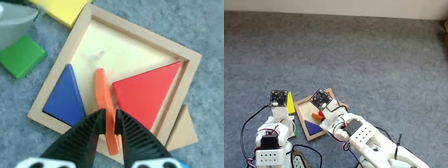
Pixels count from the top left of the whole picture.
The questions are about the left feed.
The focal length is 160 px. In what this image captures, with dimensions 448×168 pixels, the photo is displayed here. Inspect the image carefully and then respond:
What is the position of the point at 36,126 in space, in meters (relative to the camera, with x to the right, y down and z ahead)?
(-0.073, 0.038, 0.144)

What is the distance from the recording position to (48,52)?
0.15m

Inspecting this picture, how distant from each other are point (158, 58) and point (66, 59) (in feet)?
0.28

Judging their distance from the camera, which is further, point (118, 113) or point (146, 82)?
point (146, 82)

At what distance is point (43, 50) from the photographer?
14.5 centimetres

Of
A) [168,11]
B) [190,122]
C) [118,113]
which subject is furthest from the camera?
[168,11]

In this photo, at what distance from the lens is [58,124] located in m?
0.14

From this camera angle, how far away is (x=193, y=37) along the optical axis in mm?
159

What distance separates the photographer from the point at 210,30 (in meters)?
0.16

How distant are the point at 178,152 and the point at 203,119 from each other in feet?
0.13

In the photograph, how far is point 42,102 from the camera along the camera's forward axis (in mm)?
138

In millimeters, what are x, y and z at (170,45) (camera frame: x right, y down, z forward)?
(50, -36, 148)

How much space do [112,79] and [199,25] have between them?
0.10 metres

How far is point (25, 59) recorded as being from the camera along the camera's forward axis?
14.3cm

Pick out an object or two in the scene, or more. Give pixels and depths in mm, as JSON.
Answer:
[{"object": "blue triangle", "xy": [64, 98], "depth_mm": 138}, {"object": "red triangle", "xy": [147, 92], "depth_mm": 141}]

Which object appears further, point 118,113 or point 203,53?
point 203,53

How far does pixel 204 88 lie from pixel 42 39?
0.537 feet

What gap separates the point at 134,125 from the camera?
0.340 feet
